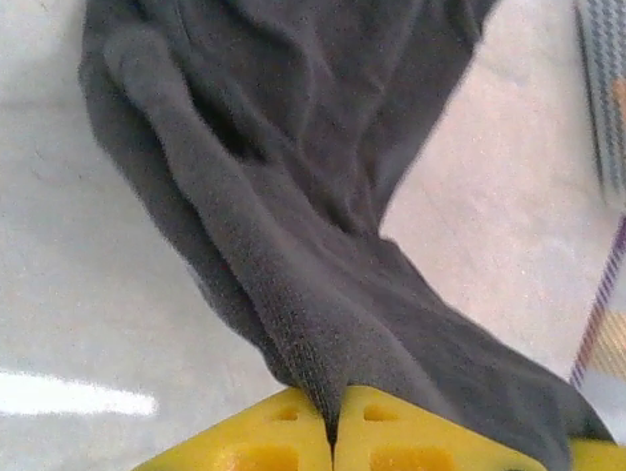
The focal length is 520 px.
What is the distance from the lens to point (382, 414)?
0.080 m

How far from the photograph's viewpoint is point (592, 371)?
2.358 feet

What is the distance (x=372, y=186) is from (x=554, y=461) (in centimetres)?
19.1

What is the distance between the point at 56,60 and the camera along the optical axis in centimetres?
23.1

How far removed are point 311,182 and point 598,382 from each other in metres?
0.618

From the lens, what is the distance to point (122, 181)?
0.853 feet

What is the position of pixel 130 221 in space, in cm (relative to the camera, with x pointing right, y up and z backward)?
(-9.2, 0.7, -26.7)

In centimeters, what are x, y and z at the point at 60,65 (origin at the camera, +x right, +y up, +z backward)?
(-11.3, 7.6, -23.3)

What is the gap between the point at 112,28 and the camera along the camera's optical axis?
23.1 centimetres

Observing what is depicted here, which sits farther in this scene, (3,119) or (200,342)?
(200,342)

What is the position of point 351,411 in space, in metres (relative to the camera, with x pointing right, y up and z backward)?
(0.006, -0.027, -0.080)

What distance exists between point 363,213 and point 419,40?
12.3 centimetres

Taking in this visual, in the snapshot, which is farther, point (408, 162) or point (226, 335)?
point (408, 162)

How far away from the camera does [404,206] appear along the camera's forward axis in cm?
39.4

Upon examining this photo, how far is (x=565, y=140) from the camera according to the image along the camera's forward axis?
53.3 cm

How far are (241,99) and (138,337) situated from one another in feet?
0.450

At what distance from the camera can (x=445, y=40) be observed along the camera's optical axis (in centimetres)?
35.6

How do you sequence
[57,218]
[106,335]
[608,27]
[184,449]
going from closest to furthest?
[184,449], [57,218], [106,335], [608,27]

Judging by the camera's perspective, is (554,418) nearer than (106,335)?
Yes

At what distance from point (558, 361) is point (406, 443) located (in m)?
0.635

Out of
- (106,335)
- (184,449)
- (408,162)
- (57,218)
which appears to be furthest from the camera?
(408,162)

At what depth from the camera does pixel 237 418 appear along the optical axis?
0.257ft

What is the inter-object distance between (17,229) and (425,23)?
0.272m
